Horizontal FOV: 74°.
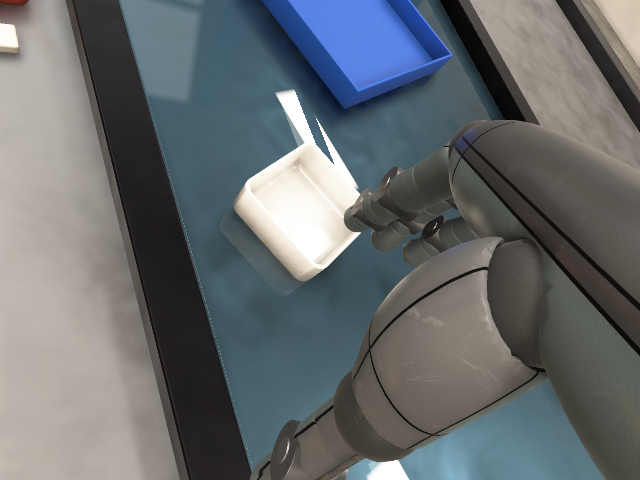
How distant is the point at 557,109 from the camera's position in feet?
2.51

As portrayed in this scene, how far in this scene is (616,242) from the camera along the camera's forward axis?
6.8cm

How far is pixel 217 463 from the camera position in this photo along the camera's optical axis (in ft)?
0.81

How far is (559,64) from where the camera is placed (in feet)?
2.83

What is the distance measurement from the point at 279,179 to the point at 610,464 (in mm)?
339

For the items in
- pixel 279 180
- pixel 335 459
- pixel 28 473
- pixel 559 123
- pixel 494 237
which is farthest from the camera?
pixel 559 123

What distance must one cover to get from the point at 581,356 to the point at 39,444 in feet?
0.90

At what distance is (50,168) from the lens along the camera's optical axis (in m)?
0.30

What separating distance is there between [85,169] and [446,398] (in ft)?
1.00

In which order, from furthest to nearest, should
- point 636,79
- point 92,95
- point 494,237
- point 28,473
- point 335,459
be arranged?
1. point 636,79
2. point 92,95
3. point 28,473
4. point 335,459
5. point 494,237

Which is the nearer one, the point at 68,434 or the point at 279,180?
the point at 68,434

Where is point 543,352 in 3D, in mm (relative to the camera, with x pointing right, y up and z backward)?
(39, -20, -74)

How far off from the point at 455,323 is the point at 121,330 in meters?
0.25

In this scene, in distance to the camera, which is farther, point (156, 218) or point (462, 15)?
point (462, 15)

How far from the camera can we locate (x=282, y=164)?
1.175ft

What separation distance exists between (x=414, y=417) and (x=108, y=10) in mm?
382

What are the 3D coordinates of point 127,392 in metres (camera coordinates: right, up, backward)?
(-0.119, -0.094, -0.263)

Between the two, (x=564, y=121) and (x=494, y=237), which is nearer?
(x=494, y=237)

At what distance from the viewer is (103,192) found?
0.31 meters

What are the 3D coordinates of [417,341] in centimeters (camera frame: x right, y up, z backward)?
(2.1, -2.2, -9.1)

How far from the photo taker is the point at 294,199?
1.242ft

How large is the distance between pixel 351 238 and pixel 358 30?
1.066 feet

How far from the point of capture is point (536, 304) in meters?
0.08
